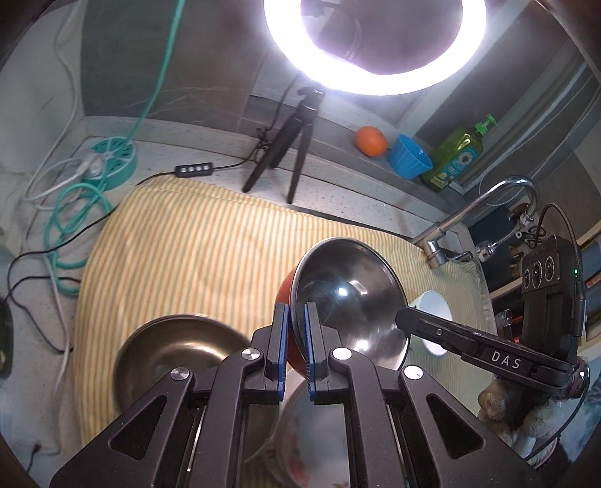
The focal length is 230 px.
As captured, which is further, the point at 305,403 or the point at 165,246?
the point at 165,246

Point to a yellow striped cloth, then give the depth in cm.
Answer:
(195, 255), 27.0 cm

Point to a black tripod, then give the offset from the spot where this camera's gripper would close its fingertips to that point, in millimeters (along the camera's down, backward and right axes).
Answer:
[304,116], offset (-219, -154, 10)

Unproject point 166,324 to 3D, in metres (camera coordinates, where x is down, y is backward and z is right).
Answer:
(0.063, -0.165, -0.109)

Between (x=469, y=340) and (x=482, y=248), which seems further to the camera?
(x=482, y=248)

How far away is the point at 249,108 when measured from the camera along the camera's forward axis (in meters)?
0.386

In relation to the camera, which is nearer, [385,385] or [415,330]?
[385,385]

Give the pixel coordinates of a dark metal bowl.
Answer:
(176, 349)

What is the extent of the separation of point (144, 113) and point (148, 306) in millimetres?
251

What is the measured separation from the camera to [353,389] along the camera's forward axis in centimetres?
6.1

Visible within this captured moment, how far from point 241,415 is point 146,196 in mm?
319

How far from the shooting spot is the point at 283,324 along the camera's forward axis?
10.3cm

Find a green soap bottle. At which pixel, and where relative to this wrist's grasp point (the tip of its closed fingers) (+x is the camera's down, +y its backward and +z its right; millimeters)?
[458,153], offset (-272, -304, 403)

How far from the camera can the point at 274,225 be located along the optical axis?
34.2 centimetres

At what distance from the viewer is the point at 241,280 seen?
28.0cm

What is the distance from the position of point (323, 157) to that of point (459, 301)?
1.560 feet

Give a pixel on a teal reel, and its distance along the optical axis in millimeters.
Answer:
(113, 157), 278 millimeters

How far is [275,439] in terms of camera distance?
0.168 m

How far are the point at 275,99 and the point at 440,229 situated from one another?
1.504 ft

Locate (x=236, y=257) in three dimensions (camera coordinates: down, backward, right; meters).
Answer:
(0.011, -0.292, -0.078)

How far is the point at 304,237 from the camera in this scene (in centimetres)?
35.4

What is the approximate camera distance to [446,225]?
1.369ft
